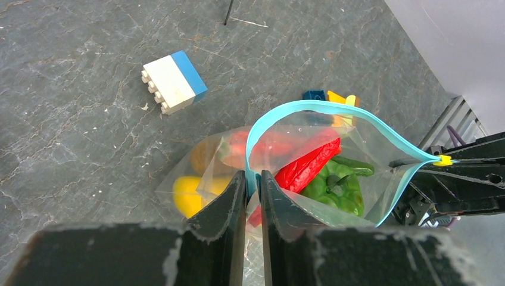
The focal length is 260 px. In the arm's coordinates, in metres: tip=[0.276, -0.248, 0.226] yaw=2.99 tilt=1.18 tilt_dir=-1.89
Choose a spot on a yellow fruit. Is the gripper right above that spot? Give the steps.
Yellow fruit: at (190, 202)
Spot straight below the gripper: (195, 198)
Offset right in the picture ≈ -0.013 m
Offset up in the picture ≈ -0.008 m
Picture right, in the arm's axes = (cos(yaw), sin(yaw)) = (cos(2.99), sin(2.99)) = (-0.989, 0.151)
Picture up, in the arm's axes = (-sin(yaw), cos(yaw)) = (-0.151, -0.989)
Move = offset right * picture right + offset up * picture up = -0.013 * (-0.989, 0.151) + (-0.008) * (-0.151, -0.989) = (0.014, 0.006) m
New position = tip + move = (0.276, -0.248) + (0.014, 0.006) = (0.290, -0.242) m
Distance to move = sqrt(0.014^2 + 0.006^2) = 0.015 m
Lined up (within 0.02 m)? 0.015 < 0.02, so yes
